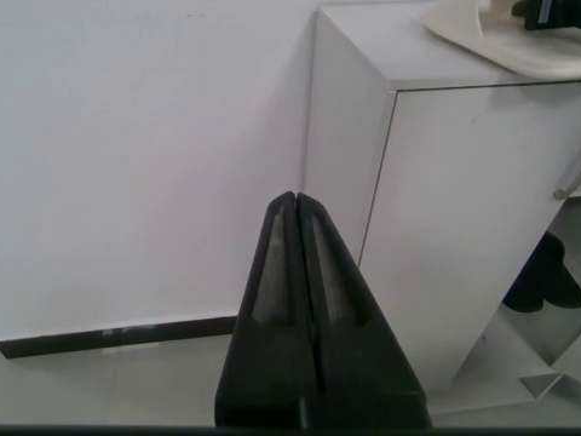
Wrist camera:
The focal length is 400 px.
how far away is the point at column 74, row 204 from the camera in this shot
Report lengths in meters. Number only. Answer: 0.569
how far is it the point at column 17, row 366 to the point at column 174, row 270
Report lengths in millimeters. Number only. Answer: 405
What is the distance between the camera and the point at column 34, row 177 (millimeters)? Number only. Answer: 530
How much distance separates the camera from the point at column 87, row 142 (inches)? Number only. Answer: 20.1
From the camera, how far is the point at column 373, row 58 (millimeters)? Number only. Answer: 330
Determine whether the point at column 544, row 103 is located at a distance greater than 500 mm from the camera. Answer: no
